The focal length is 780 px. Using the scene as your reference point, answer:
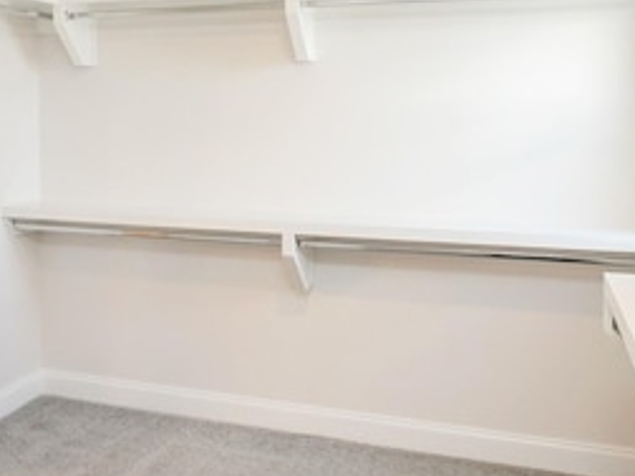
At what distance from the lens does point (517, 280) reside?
3104 millimetres

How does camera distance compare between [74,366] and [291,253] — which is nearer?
[291,253]

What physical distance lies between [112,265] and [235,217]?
75 centimetres

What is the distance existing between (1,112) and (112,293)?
957 mm

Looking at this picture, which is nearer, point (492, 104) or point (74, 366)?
point (492, 104)

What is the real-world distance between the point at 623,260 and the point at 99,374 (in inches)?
88.8

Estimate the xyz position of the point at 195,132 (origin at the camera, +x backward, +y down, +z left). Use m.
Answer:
(-3.35, -0.47, 0.54)

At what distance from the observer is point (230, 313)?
3.44 metres

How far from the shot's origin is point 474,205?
3.10 meters

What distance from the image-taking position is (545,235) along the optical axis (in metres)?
2.88

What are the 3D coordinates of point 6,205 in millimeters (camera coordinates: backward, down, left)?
(-3336, -146, 1378)

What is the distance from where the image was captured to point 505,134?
3033 millimetres

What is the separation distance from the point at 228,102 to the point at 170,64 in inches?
12.6

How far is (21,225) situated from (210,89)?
1.04 m

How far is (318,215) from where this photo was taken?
323 cm

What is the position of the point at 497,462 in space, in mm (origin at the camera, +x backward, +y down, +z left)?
(-3213, 817, -656)

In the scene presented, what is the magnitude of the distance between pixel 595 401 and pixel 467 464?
53 centimetres

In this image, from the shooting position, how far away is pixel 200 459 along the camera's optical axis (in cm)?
312

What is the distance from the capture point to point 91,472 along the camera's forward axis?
2.97 m

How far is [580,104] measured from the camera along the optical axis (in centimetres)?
295
